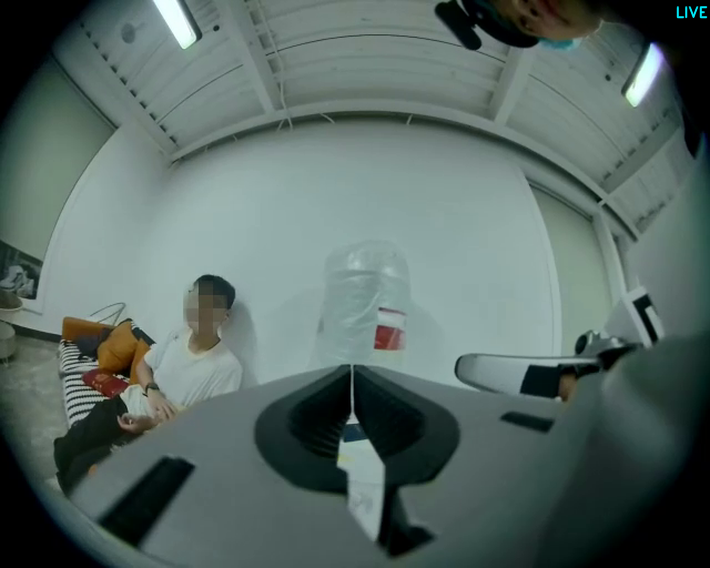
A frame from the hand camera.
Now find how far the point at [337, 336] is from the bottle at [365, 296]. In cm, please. 10.7
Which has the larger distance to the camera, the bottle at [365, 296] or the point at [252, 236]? point at [252, 236]
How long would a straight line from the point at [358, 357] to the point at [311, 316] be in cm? 32.8
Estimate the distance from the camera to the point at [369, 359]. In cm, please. 33.1
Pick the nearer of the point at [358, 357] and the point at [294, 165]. point at [358, 357]
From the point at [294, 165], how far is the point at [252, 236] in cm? 51.5
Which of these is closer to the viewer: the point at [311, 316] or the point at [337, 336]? point at [337, 336]
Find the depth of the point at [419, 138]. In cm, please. 90.0
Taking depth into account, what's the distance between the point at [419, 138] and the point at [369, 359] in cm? 137.0
